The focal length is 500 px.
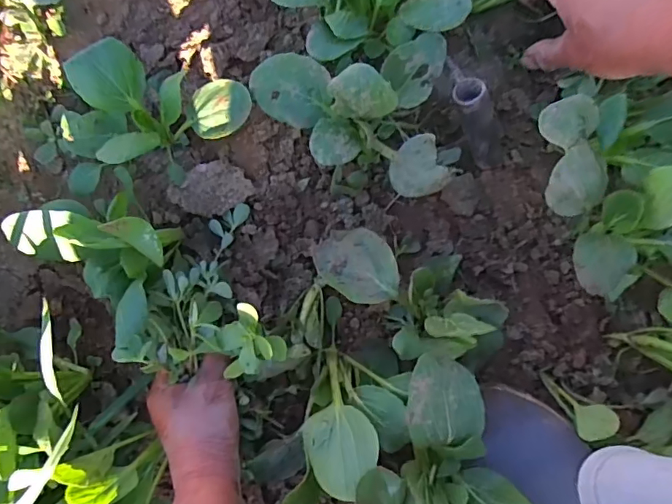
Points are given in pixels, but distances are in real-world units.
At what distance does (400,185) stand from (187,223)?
19.5cm

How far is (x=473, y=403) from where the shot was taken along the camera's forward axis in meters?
0.376

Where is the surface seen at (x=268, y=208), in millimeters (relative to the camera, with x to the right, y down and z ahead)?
(-63, -40, 455)

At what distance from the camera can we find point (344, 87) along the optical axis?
0.362 meters

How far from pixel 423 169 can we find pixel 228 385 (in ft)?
0.752

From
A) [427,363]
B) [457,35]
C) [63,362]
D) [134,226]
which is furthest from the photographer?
[457,35]

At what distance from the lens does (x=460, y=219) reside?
455 mm

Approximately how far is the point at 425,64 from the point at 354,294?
182mm

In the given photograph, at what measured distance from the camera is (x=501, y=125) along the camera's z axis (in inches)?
17.99

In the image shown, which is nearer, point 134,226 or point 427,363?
point 134,226

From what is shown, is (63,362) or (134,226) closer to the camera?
(134,226)

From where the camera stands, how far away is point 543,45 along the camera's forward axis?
16.05 inches

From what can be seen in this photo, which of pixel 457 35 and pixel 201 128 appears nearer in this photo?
pixel 201 128

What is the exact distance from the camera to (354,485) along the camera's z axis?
0.347 m

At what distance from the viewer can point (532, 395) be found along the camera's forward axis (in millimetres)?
448

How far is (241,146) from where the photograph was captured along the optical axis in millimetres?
448

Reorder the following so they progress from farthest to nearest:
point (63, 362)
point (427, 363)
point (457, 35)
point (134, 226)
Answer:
point (457, 35)
point (63, 362)
point (427, 363)
point (134, 226)

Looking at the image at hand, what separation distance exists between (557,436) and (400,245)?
0.210 meters

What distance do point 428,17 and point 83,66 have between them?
9.94 inches

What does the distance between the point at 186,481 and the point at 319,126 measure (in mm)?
284

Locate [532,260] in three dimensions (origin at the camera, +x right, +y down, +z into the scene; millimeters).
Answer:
(175, 7, 461)

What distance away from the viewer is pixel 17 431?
356 millimetres

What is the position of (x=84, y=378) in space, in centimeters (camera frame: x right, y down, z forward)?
(-21.8, 11.0, 41.0)
